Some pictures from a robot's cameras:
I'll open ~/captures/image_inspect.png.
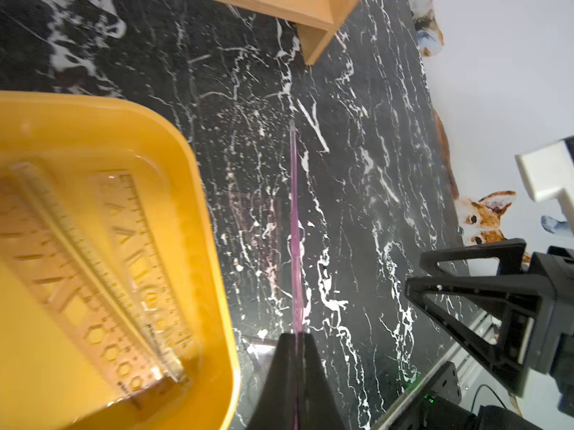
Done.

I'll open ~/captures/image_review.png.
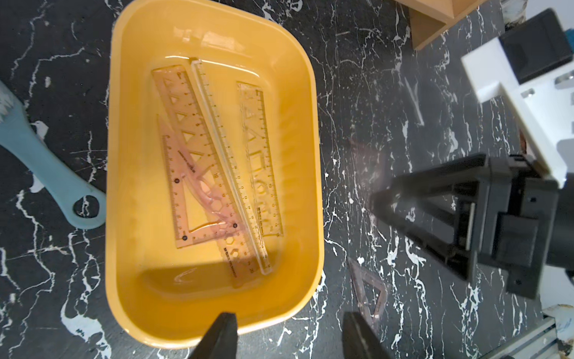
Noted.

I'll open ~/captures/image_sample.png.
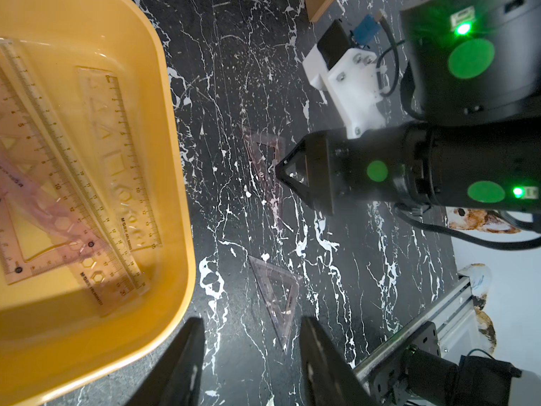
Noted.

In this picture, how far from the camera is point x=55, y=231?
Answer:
About 174 mm
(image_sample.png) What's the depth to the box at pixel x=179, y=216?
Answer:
About 174 mm
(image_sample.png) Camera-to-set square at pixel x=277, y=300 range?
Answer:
About 292 mm
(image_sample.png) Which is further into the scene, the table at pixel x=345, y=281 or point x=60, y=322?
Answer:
The table at pixel x=345, y=281
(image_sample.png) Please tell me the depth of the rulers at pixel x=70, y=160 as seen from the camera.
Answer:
About 182 mm
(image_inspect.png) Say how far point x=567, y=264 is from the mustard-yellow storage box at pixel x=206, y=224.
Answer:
About 272 mm
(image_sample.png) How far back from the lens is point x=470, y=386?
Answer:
About 347 mm
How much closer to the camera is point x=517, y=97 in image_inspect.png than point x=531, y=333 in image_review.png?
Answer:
67 mm
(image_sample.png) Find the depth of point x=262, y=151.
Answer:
About 296 mm
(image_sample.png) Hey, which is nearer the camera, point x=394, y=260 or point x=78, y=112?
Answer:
Point x=78, y=112
